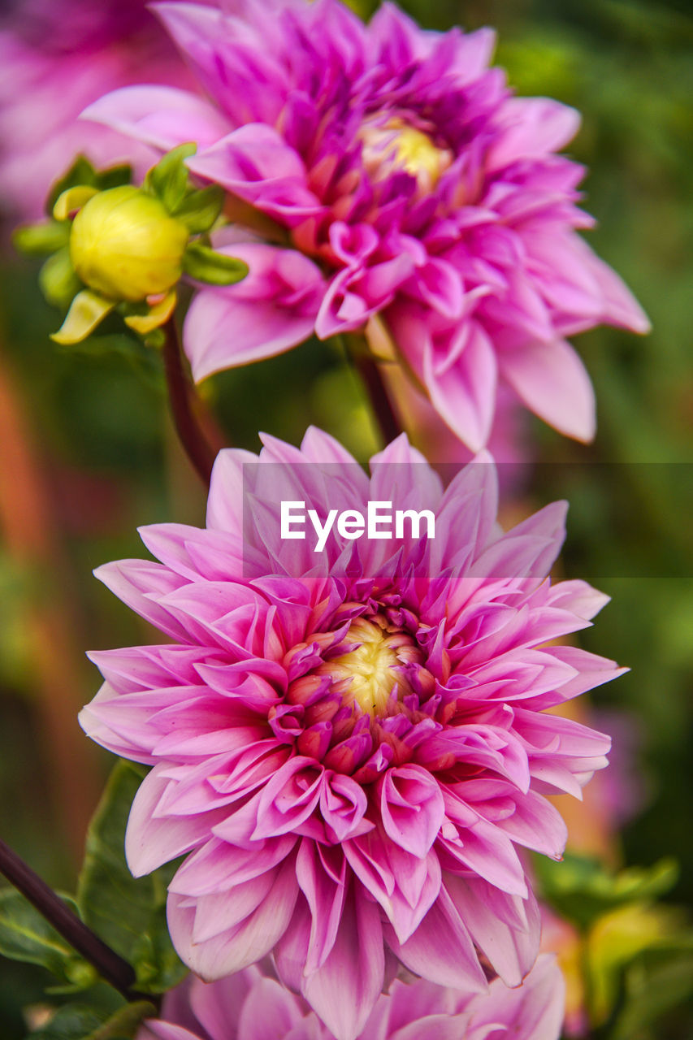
teleop here, will the dahlia center florets seen at (373, 665) fit between the pads at 0.04m open? Write 1 for yes and 0 for no.
1
How wide is the yellow bud in background seen at (127, 244), for grasping purposes in m?
0.026
Planning a pinch grasp on the flower stem seen at (184, 405): how wide is it in m?
0.005
Can you tell how far the dahlia center florets seen at (373, 665) is from the camera in m?
0.308
What's the distance from my viewpoint to the yellow bud in background seen at (127, 244) in m?
0.323
